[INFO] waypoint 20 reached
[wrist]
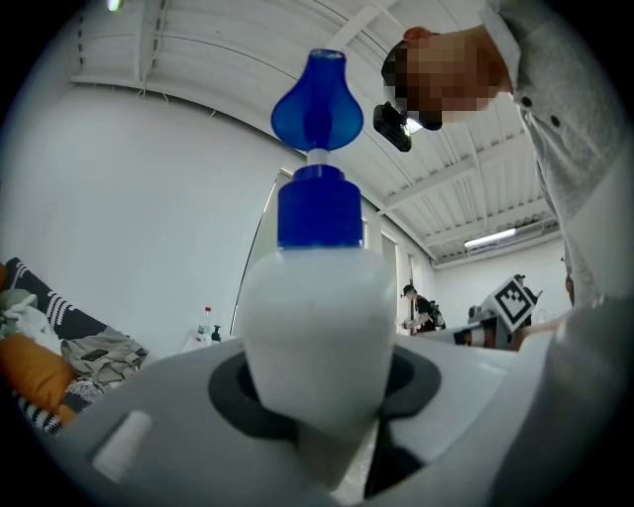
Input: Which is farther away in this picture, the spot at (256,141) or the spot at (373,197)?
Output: the spot at (373,197)
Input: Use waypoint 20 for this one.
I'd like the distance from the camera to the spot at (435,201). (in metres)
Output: 2.14 m
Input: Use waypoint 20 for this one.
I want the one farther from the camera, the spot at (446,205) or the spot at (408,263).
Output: the spot at (408,263)
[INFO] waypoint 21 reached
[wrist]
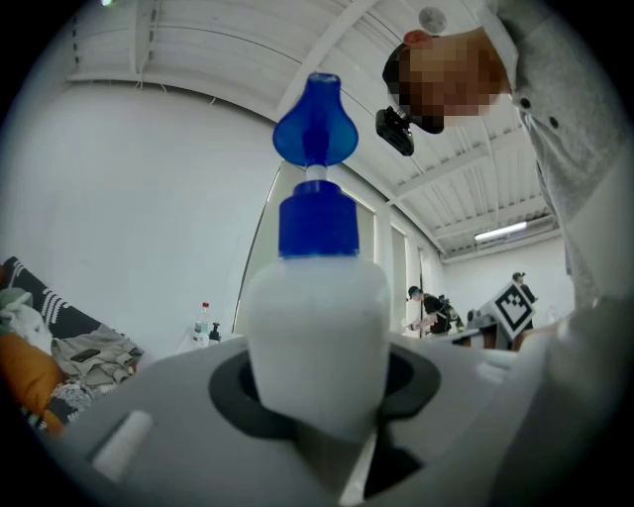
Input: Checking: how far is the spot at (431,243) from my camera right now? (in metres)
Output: 3.30 m
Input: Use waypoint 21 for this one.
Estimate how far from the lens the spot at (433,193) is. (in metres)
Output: 2.04 m
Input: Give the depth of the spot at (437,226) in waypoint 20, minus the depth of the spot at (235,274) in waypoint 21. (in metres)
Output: 1.87 m
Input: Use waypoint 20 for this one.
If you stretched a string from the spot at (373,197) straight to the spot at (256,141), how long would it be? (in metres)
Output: 1.73 m
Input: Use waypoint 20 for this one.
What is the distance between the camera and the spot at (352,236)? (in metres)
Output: 0.07 m
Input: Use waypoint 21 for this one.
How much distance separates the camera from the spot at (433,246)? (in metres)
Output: 3.37 m
